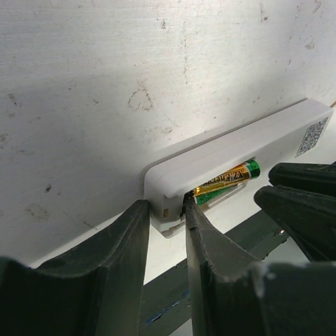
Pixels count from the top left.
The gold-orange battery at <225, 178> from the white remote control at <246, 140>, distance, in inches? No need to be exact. Roughly 1 inch.
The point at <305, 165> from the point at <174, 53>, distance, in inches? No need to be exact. Roughly 3 inches.
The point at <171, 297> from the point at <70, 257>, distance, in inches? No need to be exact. Roughly 8 inches.
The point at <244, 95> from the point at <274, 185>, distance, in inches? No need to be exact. Roughly 2 inches.
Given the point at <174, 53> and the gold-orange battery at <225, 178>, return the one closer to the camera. The point at <174, 53>.
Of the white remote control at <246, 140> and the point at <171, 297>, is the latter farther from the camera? Yep.
